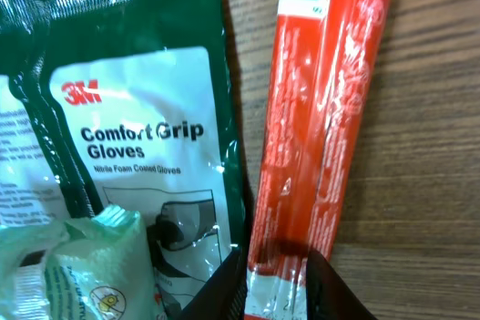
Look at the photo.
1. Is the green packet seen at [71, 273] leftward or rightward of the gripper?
Left
